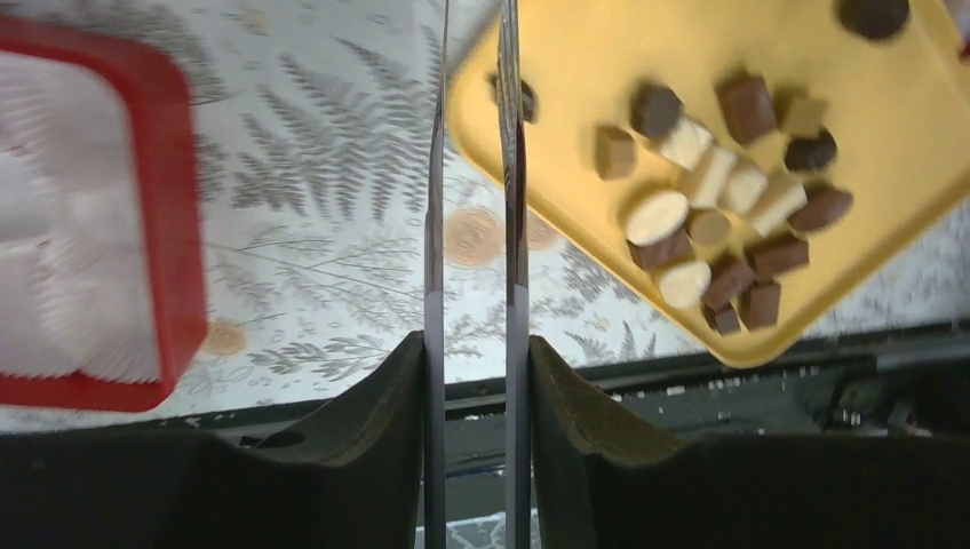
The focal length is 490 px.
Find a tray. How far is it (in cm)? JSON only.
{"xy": [601, 46], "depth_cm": 25.6}
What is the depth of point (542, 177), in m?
0.29
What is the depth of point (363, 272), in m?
0.31
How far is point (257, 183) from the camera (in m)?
0.27
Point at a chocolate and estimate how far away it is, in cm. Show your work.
Pixel: (746, 105)
Opposite edges: (737, 79), (758, 137)
Span in the image = sqrt((758 - 737)^2 + (137 - 79)^2) = 62 px
True span: about 3.5 cm
Distance = focal length * true span / span in the image = 490 * 3.5 / 62 = 27.7 cm
